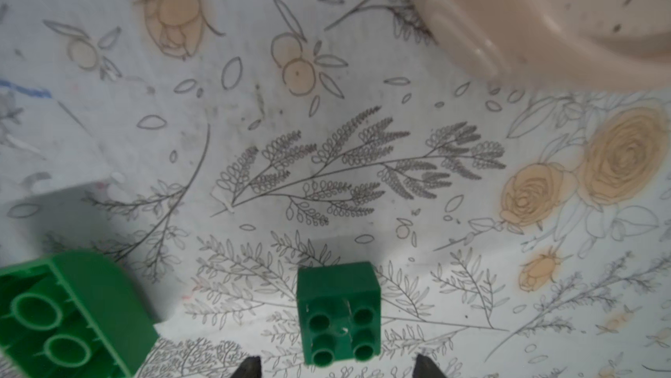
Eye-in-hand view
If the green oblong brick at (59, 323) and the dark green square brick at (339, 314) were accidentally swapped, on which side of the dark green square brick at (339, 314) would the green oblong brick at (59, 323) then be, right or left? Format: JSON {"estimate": "right"}
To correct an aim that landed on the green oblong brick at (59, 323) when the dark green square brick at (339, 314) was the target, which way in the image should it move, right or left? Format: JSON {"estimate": "right"}
